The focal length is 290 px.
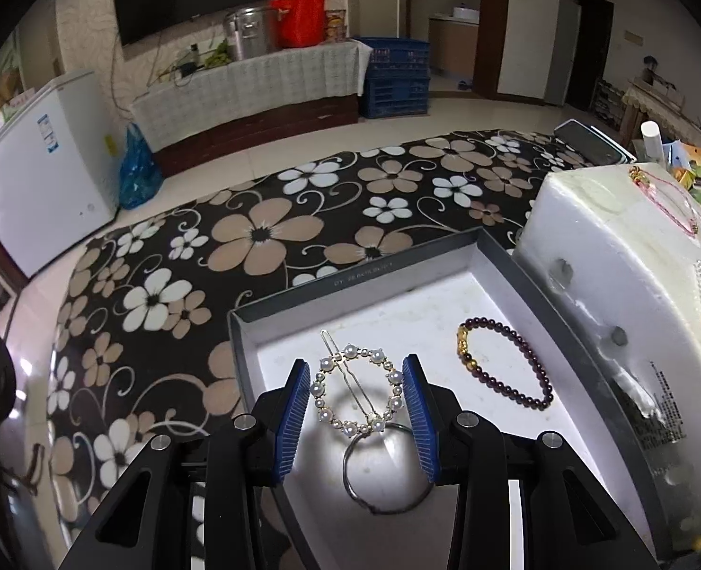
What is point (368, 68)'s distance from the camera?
124.5cm

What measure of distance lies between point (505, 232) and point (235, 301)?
0.771 feet

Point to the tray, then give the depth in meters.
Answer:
(359, 270), 0.163 meters

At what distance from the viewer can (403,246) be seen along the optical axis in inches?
8.92

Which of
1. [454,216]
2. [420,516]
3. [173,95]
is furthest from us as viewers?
[173,95]

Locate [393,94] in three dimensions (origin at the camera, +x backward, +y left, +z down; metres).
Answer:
(-1.423, -0.241, -1.107)

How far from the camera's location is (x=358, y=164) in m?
0.311

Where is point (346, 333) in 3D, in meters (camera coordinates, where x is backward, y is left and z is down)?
(-0.176, 0.002, 0.029)

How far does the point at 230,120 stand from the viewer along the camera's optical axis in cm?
118.5

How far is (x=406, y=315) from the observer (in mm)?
182

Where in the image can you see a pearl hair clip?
[357, 390]

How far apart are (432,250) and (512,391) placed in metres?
0.099

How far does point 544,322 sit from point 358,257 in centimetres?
14.0

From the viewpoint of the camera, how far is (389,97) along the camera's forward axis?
1429mm

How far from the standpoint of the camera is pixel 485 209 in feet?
0.842

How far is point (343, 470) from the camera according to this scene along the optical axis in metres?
0.126

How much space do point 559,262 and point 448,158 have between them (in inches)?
9.11

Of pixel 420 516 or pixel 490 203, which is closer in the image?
pixel 420 516

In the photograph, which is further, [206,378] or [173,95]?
[173,95]
